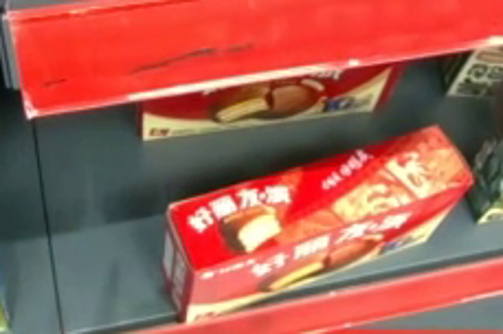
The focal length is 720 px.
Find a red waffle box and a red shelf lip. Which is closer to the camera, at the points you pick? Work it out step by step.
Red waffle box: pixel (293, 227), depth: about 53.5 cm
Red shelf lip: pixel (238, 31), depth: about 26.6 cm
Depths: 26.6 < 53.5
Closer to the camera: red shelf lip
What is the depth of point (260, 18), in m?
0.266
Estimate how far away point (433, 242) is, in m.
0.669
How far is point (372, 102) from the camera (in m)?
0.701
